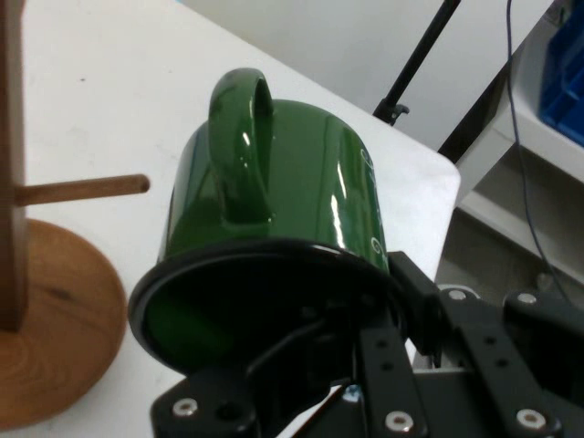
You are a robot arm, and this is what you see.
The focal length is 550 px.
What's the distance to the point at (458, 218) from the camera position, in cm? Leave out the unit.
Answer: 153.6
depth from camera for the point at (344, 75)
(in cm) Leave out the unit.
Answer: 106.0
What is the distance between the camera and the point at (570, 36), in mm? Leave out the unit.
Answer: 1027
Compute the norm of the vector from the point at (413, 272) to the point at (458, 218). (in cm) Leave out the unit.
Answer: 142.9
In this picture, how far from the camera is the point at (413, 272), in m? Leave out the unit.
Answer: 0.171
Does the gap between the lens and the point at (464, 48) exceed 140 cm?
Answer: no
